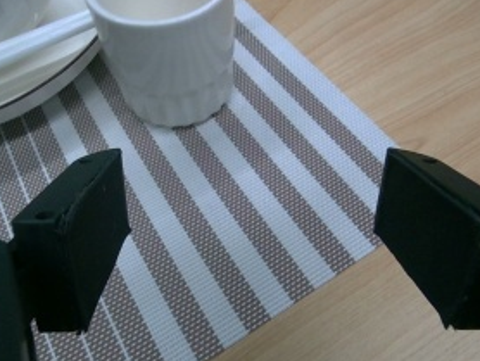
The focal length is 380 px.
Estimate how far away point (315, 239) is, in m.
0.171
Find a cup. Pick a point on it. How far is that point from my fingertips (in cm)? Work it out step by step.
Where the fingertips would meet: pixel (246, 172), depth ≈ 10.8 cm
Cup: pixel (185, 63), depth ≈ 16.3 cm
Forward = object depth − fingertip depth = 16.3 − 10.8 = 5.5 cm
Right of the fingertips ≈ -2.4 cm
Down from the fingertips ≈ -5.0 cm
Total distance = √(forward² + right² + down²) = √(5.5² + (-2.4)² + (-5.0)²) = 7.8 cm
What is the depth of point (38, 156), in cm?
19.9
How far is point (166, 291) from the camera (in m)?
0.162
